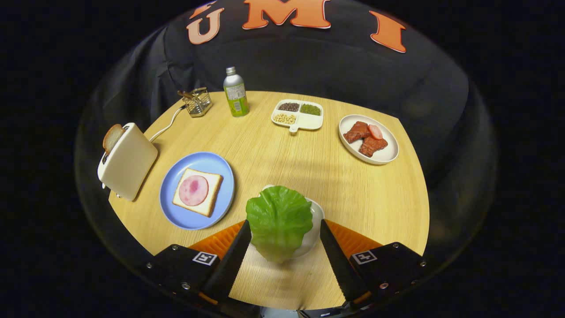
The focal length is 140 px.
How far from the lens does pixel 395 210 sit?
0.812 feet

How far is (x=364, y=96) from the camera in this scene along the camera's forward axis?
0.49 metres

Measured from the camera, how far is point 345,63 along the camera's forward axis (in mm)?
391

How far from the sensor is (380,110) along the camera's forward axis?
524 mm

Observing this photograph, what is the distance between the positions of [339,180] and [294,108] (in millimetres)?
313

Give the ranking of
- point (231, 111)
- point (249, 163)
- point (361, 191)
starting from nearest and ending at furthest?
point (361, 191) < point (249, 163) < point (231, 111)

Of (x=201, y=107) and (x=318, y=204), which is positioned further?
(x=201, y=107)

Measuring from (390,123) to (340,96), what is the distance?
25.7cm

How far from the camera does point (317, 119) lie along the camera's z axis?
1.351 ft

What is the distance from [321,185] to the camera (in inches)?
11.70

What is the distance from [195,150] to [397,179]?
55.9cm

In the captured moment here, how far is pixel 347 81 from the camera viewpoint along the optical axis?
461 millimetres

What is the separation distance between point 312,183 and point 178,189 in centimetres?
30.2

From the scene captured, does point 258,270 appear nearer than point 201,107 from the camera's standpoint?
Yes

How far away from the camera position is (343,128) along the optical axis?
381 mm

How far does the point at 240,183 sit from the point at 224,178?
0.04m

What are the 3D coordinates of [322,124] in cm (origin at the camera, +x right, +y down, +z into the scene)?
(10.0, -13.2, 39.5)

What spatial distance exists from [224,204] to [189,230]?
0.11m

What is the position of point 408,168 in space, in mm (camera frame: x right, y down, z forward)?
(349, 12, 310)

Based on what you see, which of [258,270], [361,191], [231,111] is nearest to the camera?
[258,270]

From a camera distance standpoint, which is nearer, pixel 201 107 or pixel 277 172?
pixel 277 172

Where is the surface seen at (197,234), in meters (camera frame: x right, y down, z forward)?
(-0.188, 0.166, 0.225)

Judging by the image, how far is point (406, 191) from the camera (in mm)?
270
